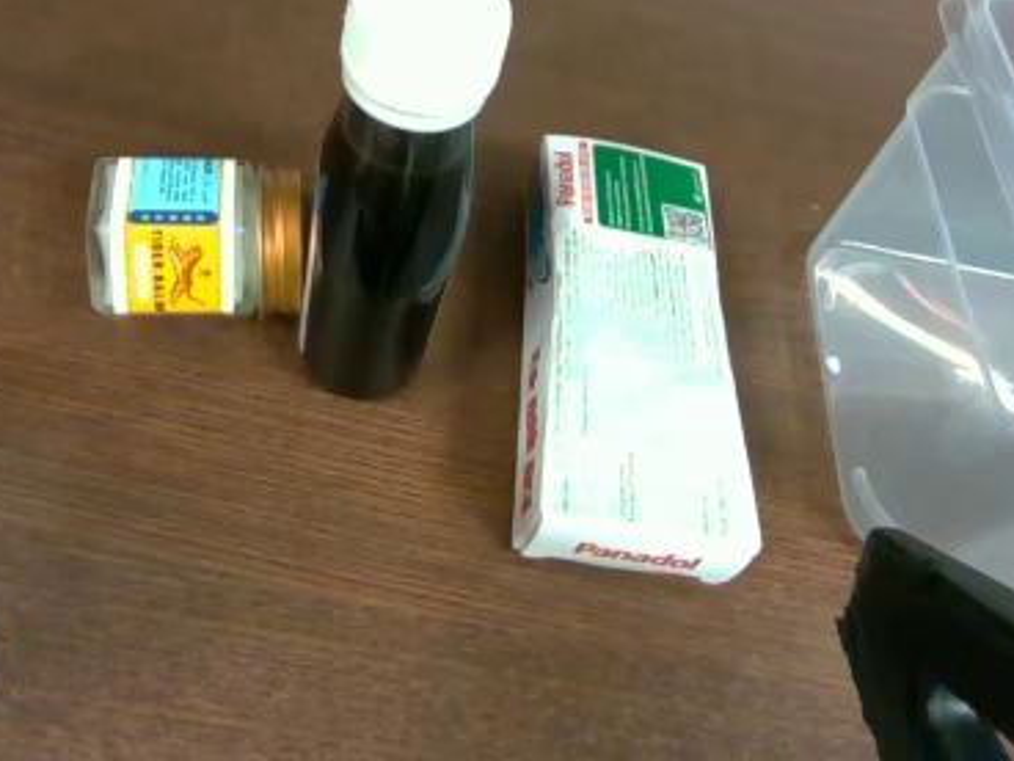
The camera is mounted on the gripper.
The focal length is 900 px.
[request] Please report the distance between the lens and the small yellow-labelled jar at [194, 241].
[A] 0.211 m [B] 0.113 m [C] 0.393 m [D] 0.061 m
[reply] A
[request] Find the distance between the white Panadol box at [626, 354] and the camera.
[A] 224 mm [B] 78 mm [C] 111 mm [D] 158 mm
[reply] A
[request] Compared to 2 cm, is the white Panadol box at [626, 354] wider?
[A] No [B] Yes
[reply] B
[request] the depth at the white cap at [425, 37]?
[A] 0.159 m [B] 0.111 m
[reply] A
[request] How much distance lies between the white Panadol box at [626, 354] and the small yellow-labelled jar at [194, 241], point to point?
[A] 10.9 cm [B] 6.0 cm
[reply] A
